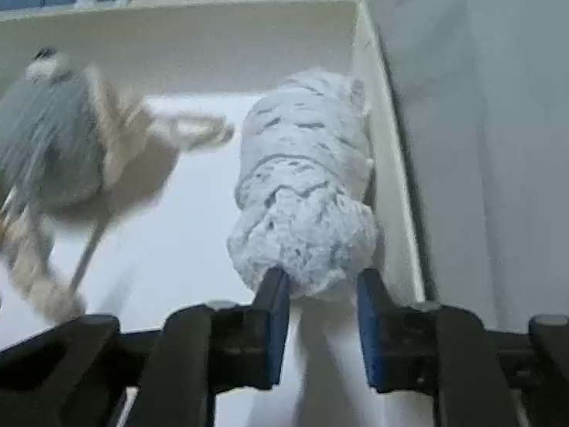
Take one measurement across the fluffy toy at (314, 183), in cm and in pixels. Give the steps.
Actual size: about 4.0 cm
Edges: (238, 176), (372, 190)
Apparent size = sqrt((372 - 238)^2 + (190 - 176)^2) = 135 px
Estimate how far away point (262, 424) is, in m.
0.166
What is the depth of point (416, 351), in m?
0.093
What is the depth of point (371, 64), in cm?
19.9
